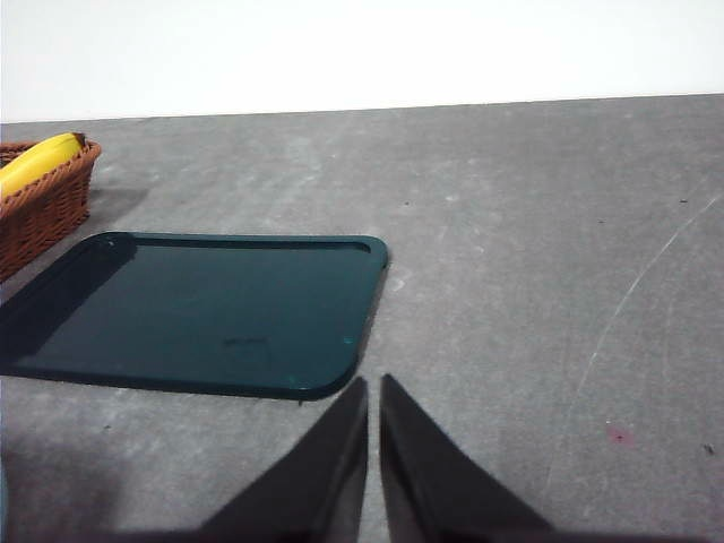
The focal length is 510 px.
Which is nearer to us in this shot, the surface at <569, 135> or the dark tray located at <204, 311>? The dark tray located at <204, 311> is in front.
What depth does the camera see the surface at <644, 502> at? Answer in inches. Its depth is about 8.4 in.
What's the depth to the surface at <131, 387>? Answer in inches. 11.7 in or so.
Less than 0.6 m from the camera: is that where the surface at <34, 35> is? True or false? False.
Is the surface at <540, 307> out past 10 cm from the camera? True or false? True.
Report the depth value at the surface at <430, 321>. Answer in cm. It's about 32.2 cm away.
